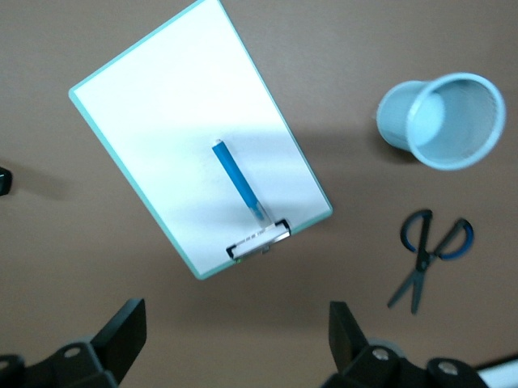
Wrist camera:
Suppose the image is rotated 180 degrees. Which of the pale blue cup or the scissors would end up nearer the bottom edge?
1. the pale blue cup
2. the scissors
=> 1.
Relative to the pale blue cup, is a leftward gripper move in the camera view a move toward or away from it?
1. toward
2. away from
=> 2.
